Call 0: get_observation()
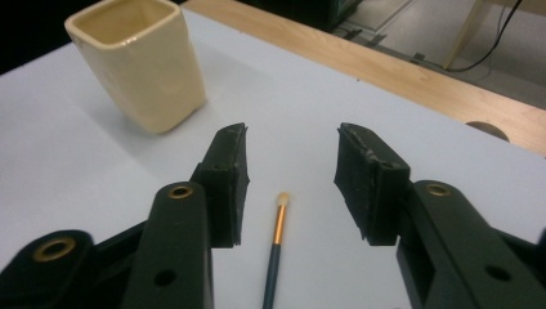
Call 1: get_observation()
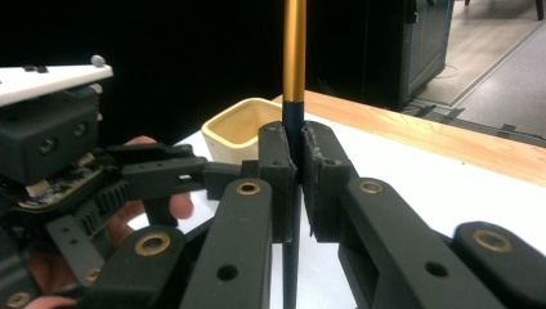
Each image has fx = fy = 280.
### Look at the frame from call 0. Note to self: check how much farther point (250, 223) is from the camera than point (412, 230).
16.8 cm

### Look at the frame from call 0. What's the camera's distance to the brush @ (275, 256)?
21.8 cm

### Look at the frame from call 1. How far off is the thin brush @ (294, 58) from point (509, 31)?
319.1 cm

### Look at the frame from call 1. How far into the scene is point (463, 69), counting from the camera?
198.9 cm

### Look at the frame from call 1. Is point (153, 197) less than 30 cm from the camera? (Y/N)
Y

